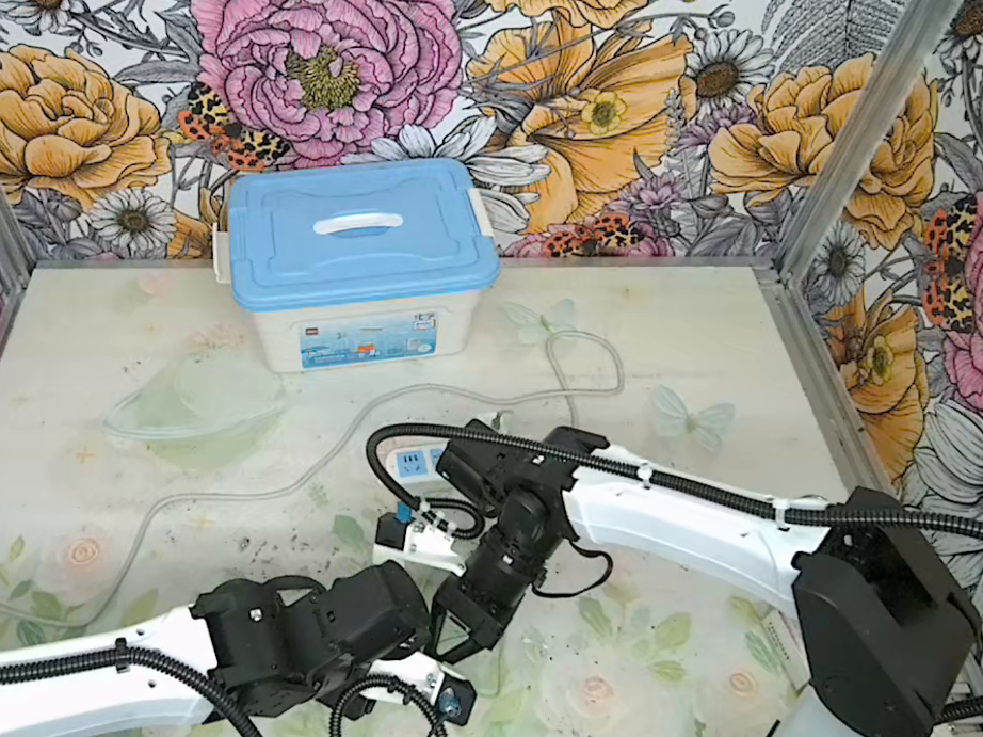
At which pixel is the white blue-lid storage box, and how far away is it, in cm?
(336, 265), 99.9 cm
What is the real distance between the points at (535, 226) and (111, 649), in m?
0.921
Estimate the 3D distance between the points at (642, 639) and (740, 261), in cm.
67.2
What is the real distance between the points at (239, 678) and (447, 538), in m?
0.281
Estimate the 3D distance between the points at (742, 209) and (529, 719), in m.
0.803
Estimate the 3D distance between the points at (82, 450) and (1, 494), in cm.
10.4
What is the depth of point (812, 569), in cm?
46.4
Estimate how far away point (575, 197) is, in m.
1.196
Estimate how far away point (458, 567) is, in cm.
72.5
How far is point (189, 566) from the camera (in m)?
0.933
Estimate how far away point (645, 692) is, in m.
0.848
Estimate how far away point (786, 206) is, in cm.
120.9
